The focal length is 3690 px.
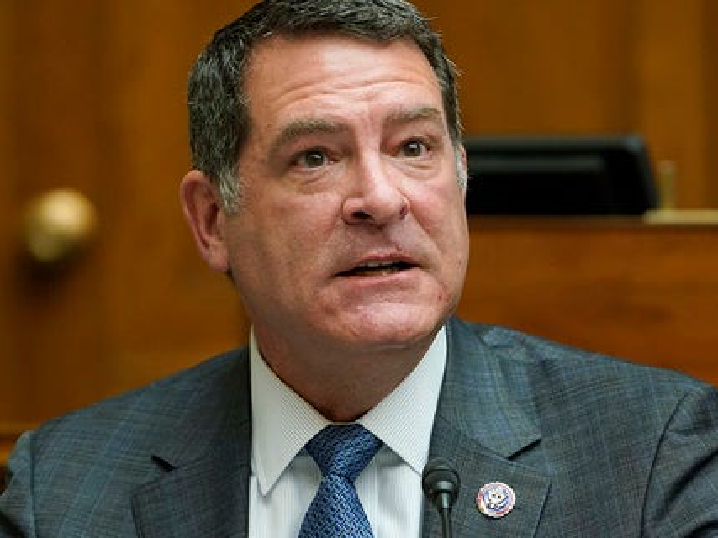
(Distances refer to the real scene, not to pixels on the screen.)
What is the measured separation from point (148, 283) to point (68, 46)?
61cm

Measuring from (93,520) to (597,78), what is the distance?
4.53 meters

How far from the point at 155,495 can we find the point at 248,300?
0.95ft

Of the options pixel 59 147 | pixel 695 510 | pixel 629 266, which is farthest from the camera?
pixel 59 147

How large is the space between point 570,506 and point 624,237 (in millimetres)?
1543

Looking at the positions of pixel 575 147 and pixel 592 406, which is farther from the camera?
pixel 575 147

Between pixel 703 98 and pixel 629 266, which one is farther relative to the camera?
pixel 703 98

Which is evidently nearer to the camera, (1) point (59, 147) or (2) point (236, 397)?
(2) point (236, 397)

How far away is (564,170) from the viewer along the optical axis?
6.67m

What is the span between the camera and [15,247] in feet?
29.7

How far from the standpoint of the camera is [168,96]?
900 cm

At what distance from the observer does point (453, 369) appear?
495cm

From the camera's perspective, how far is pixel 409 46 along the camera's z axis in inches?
193

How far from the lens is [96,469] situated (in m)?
4.96

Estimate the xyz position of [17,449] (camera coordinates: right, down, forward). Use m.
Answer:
(-0.47, 0.25, 5.05)

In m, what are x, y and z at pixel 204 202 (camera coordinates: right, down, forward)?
(-0.21, -0.09, 5.11)

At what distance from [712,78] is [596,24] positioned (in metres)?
0.32

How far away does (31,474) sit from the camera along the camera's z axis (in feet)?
16.3

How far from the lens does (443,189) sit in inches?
186

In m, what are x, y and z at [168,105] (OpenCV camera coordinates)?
(-0.46, -0.40, 8.99)

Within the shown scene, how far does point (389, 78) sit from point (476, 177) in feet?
6.32

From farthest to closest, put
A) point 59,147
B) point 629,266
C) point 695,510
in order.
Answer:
point 59,147 → point 629,266 → point 695,510

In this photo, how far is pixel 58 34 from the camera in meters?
9.01
